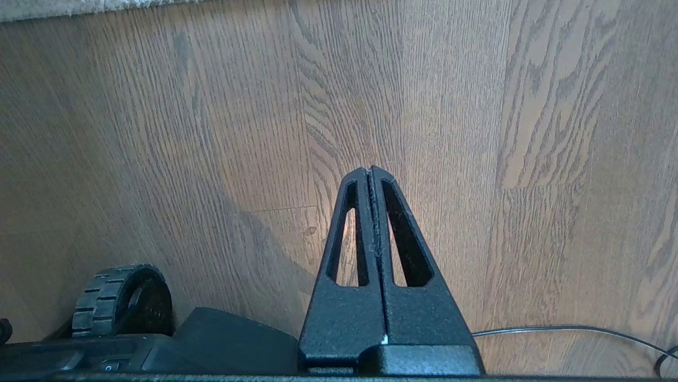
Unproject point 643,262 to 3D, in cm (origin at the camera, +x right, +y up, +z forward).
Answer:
(47.4, -10.9, 52.8)

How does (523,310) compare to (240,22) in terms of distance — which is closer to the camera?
(240,22)

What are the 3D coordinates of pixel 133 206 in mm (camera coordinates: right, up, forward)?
(-301, -20, 496)

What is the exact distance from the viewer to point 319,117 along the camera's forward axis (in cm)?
44.1

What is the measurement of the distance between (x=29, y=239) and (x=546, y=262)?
79.4cm

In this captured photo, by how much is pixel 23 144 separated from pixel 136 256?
21.1 cm

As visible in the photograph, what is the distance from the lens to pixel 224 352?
1.500 feet

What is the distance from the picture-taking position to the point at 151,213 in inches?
19.67

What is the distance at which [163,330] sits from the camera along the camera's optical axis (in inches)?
20.65

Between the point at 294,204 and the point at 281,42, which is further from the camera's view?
the point at 294,204

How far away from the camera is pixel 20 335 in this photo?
594 millimetres

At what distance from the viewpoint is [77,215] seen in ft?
1.65

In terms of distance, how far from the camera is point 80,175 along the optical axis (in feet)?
1.56

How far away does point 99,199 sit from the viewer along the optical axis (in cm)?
49.2

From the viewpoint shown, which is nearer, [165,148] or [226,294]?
[165,148]

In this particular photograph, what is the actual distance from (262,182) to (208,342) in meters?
0.23

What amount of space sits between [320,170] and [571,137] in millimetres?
336

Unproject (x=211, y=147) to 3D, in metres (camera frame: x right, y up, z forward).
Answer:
(-0.173, 0.061, 0.459)

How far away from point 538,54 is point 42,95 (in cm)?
61.9

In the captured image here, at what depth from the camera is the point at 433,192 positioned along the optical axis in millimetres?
478

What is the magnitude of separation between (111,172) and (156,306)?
0.20 metres
